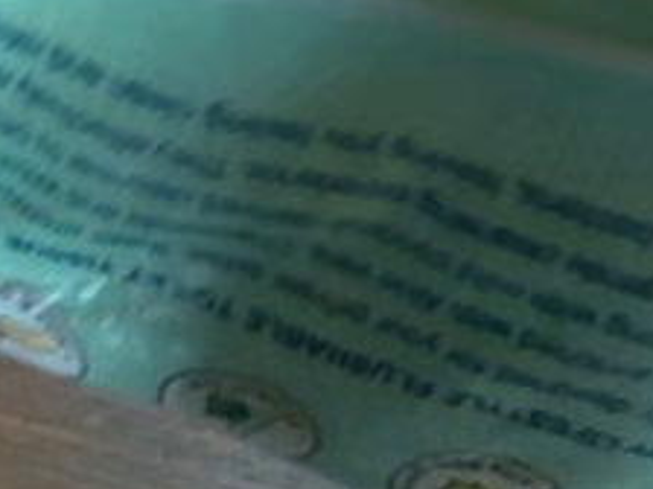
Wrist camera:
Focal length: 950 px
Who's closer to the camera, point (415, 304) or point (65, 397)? point (415, 304)
